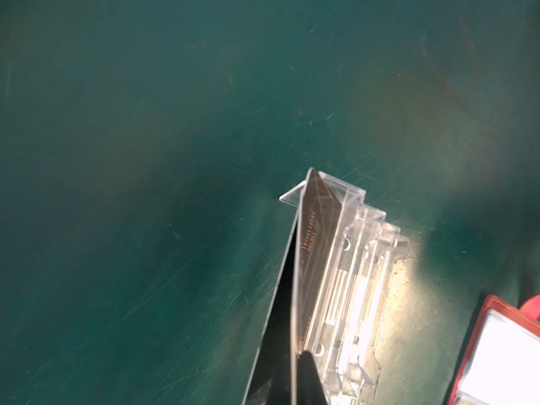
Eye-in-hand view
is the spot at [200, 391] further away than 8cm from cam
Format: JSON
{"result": true}
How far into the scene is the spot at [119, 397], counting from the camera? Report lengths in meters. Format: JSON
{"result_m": 0.188}
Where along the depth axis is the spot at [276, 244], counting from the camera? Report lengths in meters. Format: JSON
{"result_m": 0.205}
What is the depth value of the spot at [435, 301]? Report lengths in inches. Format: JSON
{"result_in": 8.7}
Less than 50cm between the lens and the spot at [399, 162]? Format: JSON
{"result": true}
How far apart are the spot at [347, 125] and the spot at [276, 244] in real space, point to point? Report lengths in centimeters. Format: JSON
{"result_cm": 10.4}
